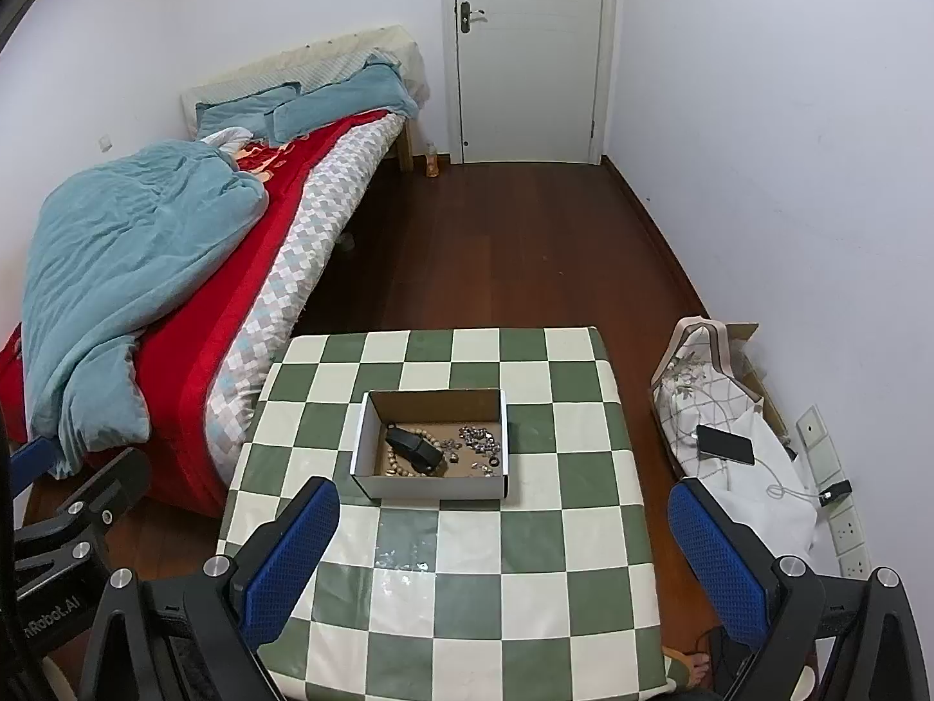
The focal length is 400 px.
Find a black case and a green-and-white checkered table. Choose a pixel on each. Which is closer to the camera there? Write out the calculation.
Black case: at (415, 450), depth ≈ 45.9 cm
Green-and-white checkered table: at (479, 580), depth ≈ 40.4 cm
Comparison: 40.4 < 45.9
Closer to the camera: green-and-white checkered table
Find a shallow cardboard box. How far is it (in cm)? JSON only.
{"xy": [435, 486], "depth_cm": 43.5}
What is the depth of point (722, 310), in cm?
112.4
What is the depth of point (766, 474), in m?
0.701
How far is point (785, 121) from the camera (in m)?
0.647
